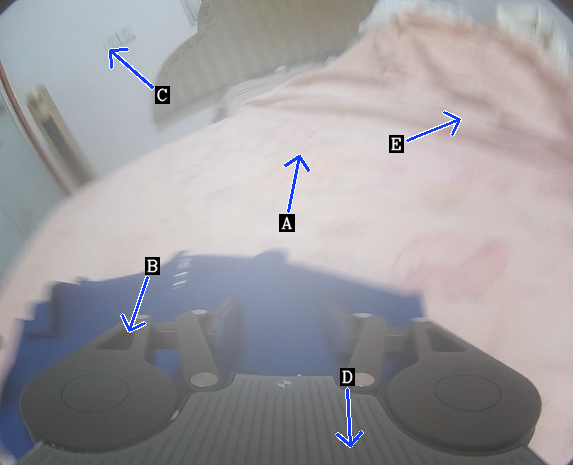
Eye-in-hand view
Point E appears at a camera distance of 215 mm.
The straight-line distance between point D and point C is 1544 mm.
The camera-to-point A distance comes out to 287 mm.
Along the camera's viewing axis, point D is 37 mm out.
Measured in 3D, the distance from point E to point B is 320 mm.
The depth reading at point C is 854 mm.
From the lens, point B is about 79 mm away.
